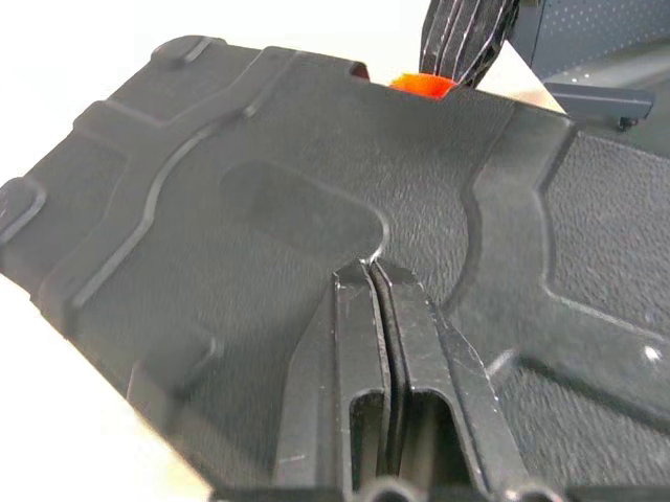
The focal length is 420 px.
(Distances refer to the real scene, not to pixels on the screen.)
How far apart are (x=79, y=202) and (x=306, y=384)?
16.2 cm

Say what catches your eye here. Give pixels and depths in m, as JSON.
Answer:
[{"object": "latch", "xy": [422, 82], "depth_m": 0.138}]

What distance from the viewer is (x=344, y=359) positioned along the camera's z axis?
0.06 metres

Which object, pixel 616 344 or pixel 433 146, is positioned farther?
pixel 433 146

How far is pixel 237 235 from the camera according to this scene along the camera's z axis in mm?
142

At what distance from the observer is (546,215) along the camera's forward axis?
0.394 feet

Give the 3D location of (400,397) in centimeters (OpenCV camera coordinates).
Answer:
(1.0, 2.2, 6.2)

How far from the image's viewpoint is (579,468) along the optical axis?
3.72 inches

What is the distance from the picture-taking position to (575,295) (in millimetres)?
108

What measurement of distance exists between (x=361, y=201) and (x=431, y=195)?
23 mm

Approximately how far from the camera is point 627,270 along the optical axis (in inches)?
4.32

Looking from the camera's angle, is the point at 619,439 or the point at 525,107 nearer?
the point at 619,439

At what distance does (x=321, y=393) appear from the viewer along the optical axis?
0.199 feet

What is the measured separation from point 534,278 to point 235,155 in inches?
4.73

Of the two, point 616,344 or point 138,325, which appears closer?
point 616,344

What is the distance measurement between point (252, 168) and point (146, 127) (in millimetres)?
53

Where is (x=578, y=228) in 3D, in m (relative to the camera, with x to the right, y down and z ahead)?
(0.069, -0.007, 0.117)

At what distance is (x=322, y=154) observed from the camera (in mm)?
153
